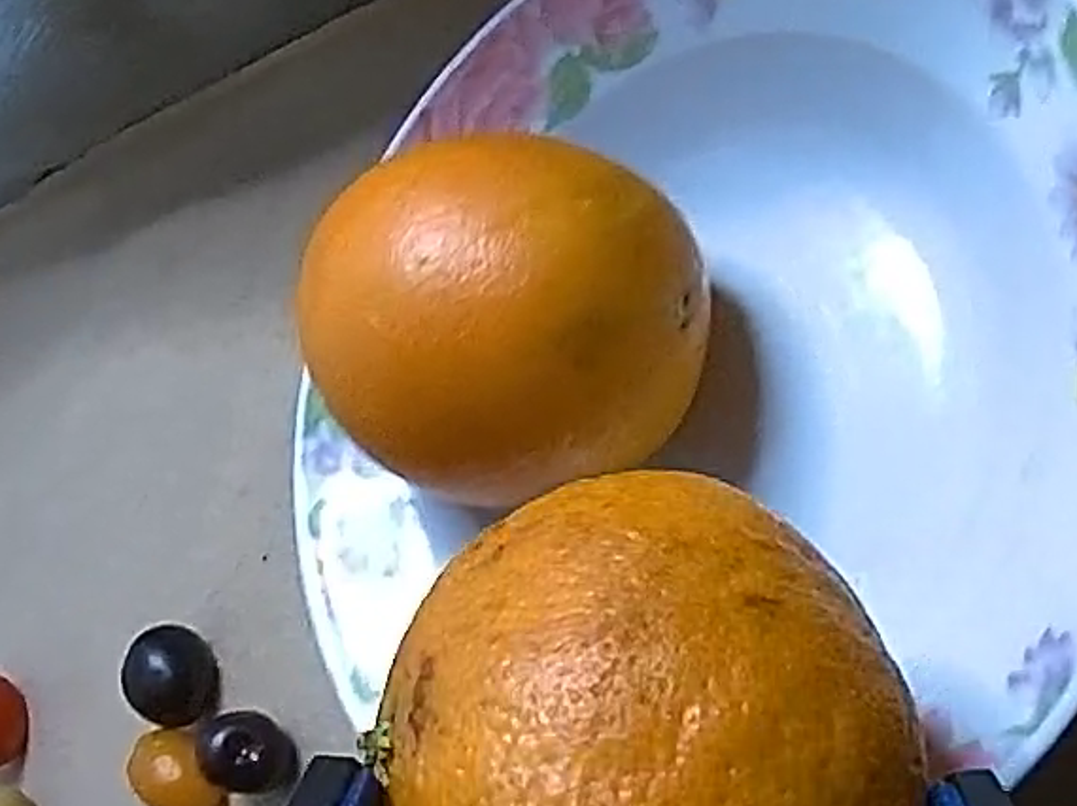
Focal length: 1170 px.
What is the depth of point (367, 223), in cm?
18.4
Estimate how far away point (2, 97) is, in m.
0.288
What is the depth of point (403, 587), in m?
0.228
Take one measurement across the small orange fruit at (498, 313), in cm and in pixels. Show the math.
Real size ≈ 6.8 cm
Opposite edges: (313, 371), (697, 252)
Size in the image = √((697 − 313)² + (371 − 252)²) = 402 px
